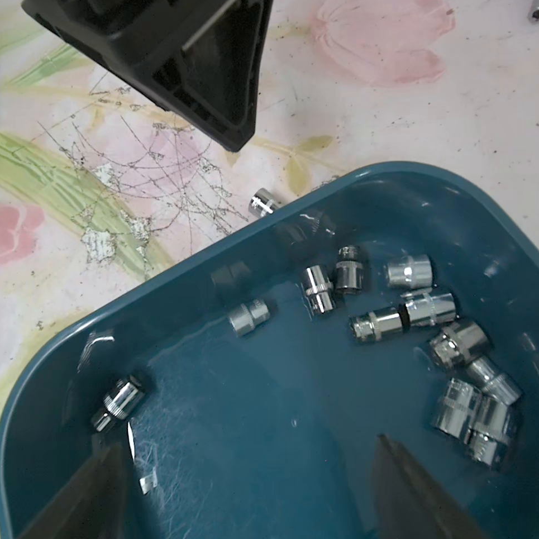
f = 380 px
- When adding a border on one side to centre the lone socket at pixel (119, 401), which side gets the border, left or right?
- Left
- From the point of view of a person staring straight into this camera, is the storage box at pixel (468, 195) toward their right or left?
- Left
